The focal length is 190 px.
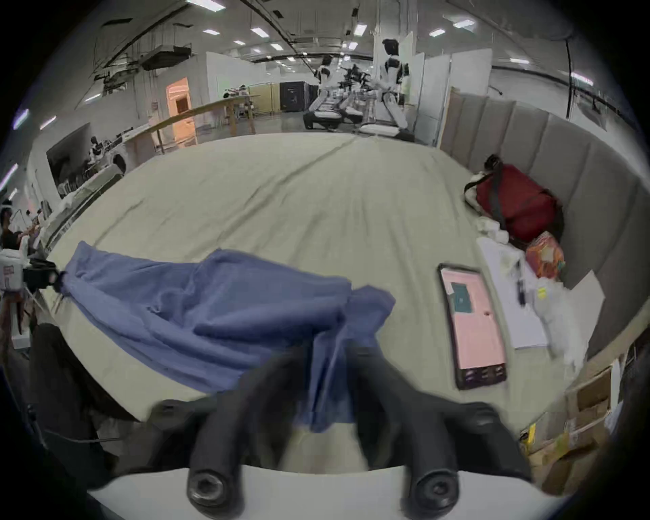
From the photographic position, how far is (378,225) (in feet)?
0.967

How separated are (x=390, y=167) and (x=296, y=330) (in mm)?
528

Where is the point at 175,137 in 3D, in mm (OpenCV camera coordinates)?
(-5331, -4386, 4510)

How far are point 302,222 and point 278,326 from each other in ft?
0.648

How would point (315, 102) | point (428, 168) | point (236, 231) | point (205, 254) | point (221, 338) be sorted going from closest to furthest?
point (221, 338) < point (205, 254) < point (236, 231) < point (428, 168) < point (315, 102)

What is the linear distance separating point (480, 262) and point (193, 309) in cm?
40.3

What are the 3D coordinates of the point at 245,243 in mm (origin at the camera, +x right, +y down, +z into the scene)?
(-115, -24, 260)

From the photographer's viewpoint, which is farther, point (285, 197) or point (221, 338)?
point (285, 197)

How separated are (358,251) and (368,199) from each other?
148 mm

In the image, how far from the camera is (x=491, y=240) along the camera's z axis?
0.279m

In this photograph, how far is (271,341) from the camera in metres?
0.132

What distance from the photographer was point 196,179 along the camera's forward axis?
449 mm

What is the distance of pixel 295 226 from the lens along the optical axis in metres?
0.289

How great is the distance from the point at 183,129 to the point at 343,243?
26.672 feet

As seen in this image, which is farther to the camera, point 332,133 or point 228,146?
point 332,133

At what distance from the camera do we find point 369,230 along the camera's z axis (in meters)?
0.286

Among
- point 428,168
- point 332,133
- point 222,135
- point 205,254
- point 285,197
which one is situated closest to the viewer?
point 205,254

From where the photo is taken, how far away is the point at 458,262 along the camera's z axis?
0.244 meters

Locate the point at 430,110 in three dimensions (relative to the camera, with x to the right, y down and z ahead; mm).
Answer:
(1826, -2590, 2328)

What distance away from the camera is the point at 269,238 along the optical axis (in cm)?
26.9

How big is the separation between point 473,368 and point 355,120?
4.970 metres

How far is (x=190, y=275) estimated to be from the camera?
0.203 meters

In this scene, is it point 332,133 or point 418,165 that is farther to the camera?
point 332,133
